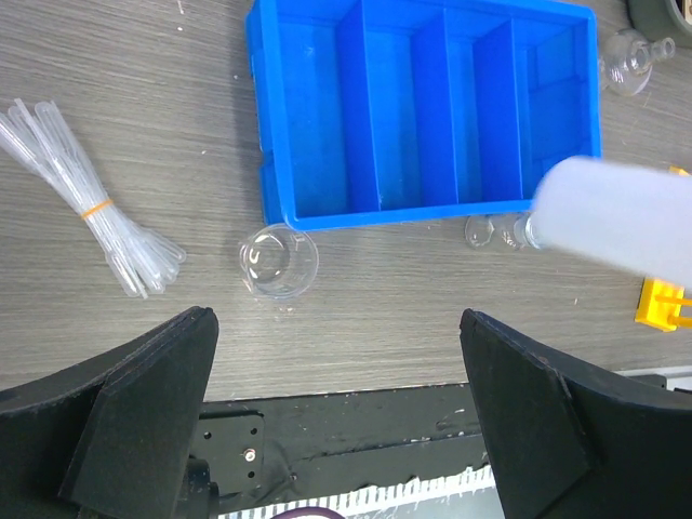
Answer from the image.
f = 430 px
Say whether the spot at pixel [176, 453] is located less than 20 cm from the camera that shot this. Yes.
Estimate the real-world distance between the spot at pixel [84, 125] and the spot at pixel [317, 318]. Approx. 25.1 cm.
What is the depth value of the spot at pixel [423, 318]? Approx. 45.9 cm.
